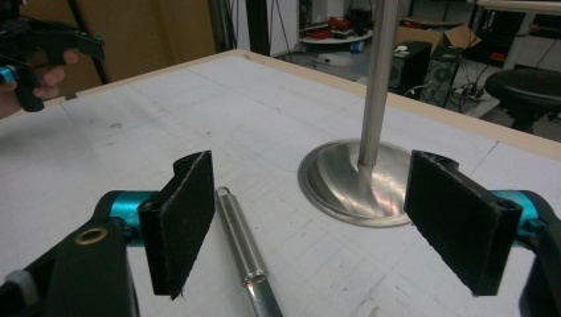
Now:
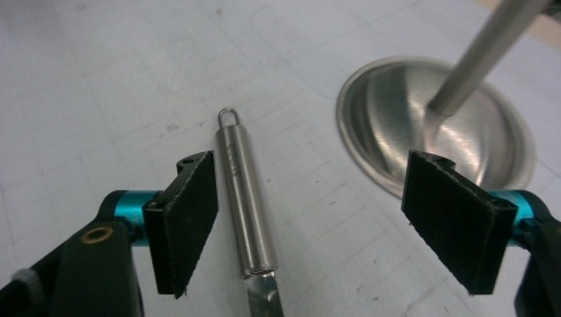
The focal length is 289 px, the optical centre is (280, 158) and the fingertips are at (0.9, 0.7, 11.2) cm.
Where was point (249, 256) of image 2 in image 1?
[245, 267]
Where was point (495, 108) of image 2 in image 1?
[401, 157]
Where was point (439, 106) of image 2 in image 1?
[364, 160]
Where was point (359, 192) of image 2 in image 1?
[322, 224]
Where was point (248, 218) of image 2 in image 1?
[242, 245]
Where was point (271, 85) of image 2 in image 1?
[250, 170]
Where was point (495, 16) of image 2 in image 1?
[367, 92]
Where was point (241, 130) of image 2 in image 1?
[232, 197]
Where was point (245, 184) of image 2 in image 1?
[238, 226]
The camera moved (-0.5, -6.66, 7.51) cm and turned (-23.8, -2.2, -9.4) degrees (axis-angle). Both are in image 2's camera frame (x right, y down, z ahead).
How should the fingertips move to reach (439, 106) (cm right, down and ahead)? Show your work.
Match in image 1: (364, 160)
Lens distortion: small
With the camera's turn undone = (364, 160) rotated by (23.8, 2.2, 9.4) degrees = (392, 50)
Shift in y = 50 - 106 = -56 px
Pixels from centre = 50 - 158 = -108 px
Depth = (focal length * move down - pixels from centre * move ahead) / shift = (289 * (-6.66) - (-108) * 7.51) / (-56) = (-1924.74 - (-811.08)) / (-56) = -1113.66 / (-56) = 19.9 cm
Right of the camera = (x - centre x) * depth / focal length = (439 - 280) * 19.9 / 289 = 10.9 cm
Down from the camera = (y - centre y) * depth / focal length = (106 - 158) * 19.9 / 289 = -3.6 cm
Offset = (right, down, depth) - fingertips = (10.9, -3.6, 19.9) - (0.9, 0.7, 11.2) = (10.0, -4.3, 8.7) cm
Between the fingers? no
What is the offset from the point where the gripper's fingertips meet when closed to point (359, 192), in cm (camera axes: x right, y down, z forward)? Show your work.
Match in image 1: (322, 224)
Lens distortion: small
With the camera's turn undone = (322, 224) rotated by (23.8, 2.2, 9.4) degrees = (332, 110)
Shift in y = 110 - 192 = -82 px
Pixels from centre = 110 - 158 = -48 px
Depth = (focal length * move down - pixels from centre * move ahead) / shift = (289 * (-6.66) - (-48) * 7.51) / (-82) = (-1924.74 - (-360.48)) / (-82) = -1564.26 / (-82) = 19.1 cm
Right of the camera = (x - centre x) * depth / focal length = (359 - 280) * 19.1 / 289 = 5.2 cm
Down from the camera = (y - centre y) * depth / focal length = (192 - 158) * 19.1 / 289 = 2.2 cm
Offset = (right, down, depth) - fingertips = (5.2, 2.2, 19.1) - (0.9, 0.7, 11.2) = (4.3, 1.5, 7.9) cm
Between the fingers? no
